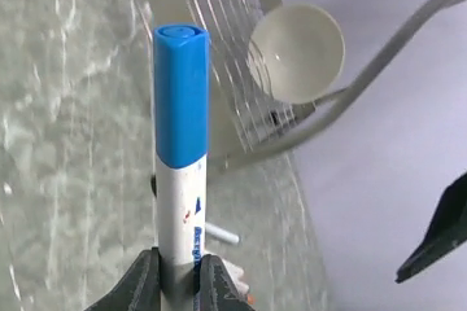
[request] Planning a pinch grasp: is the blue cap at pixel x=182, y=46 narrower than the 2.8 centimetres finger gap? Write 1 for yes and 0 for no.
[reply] 1
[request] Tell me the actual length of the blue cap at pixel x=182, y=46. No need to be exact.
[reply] 3 centimetres.
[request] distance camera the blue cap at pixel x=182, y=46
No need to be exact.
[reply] 10 centimetres.
